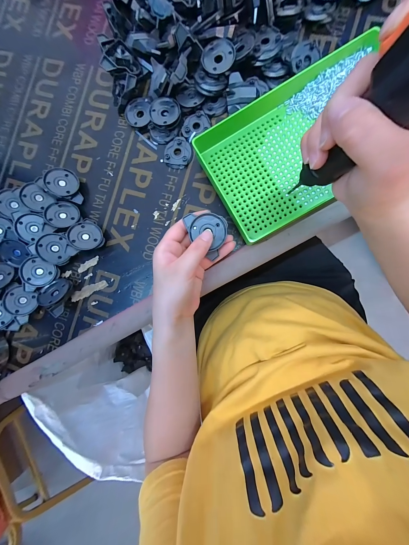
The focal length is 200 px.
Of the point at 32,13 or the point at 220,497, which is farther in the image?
the point at 32,13

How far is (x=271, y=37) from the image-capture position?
25.8 centimetres

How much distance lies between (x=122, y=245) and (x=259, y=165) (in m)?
0.218

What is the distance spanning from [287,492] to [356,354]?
0.564ft

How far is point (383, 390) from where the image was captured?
189mm

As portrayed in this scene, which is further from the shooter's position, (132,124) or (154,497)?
(132,124)

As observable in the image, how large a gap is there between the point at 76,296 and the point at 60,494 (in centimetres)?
96.7

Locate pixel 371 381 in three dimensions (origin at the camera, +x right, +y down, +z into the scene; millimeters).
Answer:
(168, 110, 201)

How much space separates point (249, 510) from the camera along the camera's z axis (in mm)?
166

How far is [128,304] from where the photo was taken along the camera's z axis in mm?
284

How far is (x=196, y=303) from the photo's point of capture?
24.3 centimetres

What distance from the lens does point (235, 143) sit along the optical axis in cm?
26.8

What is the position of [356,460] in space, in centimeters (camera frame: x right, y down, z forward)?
(11.3, 14.0, 15.0)

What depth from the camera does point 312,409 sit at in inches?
7.86

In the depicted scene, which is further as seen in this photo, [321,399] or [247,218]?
[247,218]

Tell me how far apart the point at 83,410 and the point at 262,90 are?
669mm

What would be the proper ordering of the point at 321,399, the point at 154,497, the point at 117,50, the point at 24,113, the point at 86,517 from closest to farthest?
the point at 321,399
the point at 154,497
the point at 117,50
the point at 24,113
the point at 86,517

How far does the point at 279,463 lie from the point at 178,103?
432 millimetres

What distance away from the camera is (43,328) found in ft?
0.979

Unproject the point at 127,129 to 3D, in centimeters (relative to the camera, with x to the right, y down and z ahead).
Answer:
(-11.6, -21.4, 30.0)

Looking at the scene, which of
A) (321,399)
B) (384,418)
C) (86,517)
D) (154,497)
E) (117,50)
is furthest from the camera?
(86,517)

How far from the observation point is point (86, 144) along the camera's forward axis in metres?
0.307
